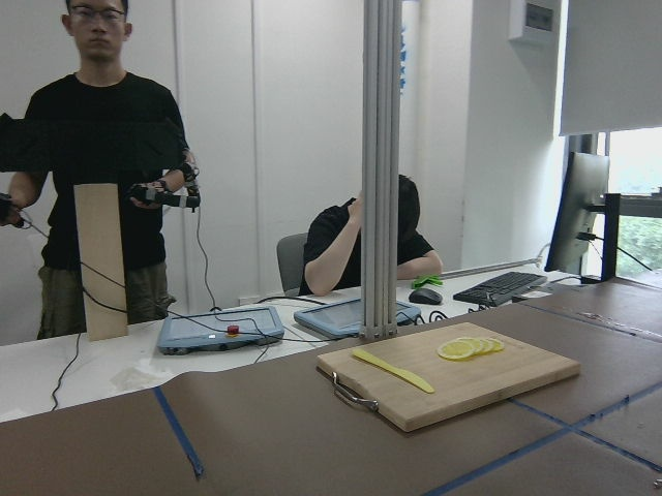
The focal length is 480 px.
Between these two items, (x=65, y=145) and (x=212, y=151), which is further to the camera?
(x=212, y=151)

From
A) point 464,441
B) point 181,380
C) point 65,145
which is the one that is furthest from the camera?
point 65,145

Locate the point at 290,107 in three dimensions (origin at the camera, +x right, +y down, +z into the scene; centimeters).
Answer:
(-24.2, -83.4, 280.8)

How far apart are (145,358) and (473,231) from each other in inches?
82.97

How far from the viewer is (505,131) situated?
2783 mm

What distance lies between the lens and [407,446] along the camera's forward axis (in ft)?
1.790

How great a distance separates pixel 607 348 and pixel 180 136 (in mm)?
1100

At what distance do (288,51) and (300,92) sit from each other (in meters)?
0.235

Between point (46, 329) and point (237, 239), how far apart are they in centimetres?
132.6

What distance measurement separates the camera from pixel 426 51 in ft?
9.234

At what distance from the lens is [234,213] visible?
272.5 cm

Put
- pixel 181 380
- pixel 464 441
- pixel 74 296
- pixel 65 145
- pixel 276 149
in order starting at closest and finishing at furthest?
pixel 464 441 → pixel 181 380 → pixel 65 145 → pixel 74 296 → pixel 276 149

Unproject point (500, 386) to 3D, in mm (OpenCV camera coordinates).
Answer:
(227, 184, 647)

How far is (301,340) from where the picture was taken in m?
1.188

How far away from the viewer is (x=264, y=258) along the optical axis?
2.850 m

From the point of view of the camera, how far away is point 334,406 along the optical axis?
2.105 ft

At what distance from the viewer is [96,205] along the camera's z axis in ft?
3.884

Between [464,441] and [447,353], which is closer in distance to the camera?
[464,441]

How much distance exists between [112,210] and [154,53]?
151.2cm

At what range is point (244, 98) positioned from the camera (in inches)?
104.55

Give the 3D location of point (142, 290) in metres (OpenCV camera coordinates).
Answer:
(-0.629, 0.133, 1.598)

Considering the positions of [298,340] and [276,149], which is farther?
[276,149]

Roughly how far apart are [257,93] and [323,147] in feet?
1.686
